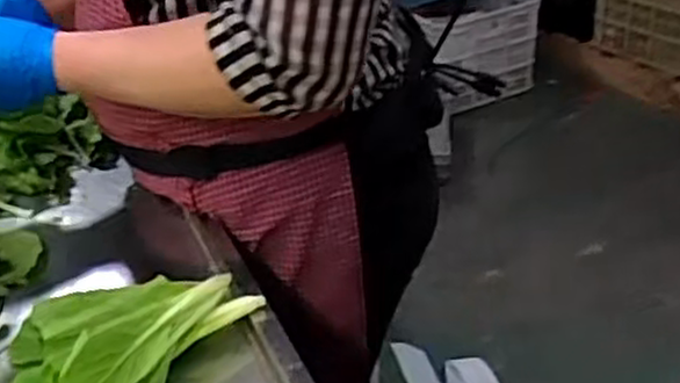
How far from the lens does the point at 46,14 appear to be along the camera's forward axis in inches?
36.25

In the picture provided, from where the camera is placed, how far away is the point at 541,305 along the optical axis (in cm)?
201.1

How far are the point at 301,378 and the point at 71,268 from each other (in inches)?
11.67

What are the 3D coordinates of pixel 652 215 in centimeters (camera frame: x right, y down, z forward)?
(74.6, 5.3, 226.5)

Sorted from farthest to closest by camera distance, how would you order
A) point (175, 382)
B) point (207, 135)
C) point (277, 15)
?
point (207, 135) → point (175, 382) → point (277, 15)

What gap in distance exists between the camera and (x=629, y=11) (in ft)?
8.557

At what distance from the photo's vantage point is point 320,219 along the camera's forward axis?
852 millimetres

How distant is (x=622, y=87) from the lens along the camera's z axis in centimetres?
265.0

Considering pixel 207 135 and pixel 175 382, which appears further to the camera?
pixel 207 135

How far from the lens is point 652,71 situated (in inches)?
102.74

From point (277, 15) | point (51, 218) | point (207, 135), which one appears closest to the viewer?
point (277, 15)

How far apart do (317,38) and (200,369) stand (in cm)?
29.1

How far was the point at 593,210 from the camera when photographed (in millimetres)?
2289

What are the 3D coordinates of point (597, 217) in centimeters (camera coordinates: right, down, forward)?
(61.9, 6.0, 227.0)

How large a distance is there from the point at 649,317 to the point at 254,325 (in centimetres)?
142.6

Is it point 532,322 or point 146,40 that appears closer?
point 146,40

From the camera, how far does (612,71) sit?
2676mm

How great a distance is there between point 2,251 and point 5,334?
130 mm

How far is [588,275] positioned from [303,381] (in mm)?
1551

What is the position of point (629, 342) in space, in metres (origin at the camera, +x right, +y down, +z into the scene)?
(0.578, 0.306, 1.908)

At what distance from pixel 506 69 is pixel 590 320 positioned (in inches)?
38.39

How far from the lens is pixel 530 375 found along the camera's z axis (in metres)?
1.839

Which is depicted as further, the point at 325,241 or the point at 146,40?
the point at 325,241
